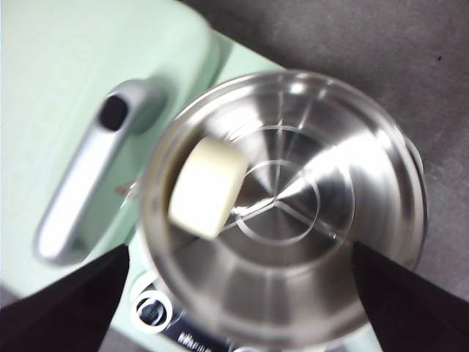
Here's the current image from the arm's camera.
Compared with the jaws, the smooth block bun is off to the left.
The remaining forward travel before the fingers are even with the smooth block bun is 0.070m.
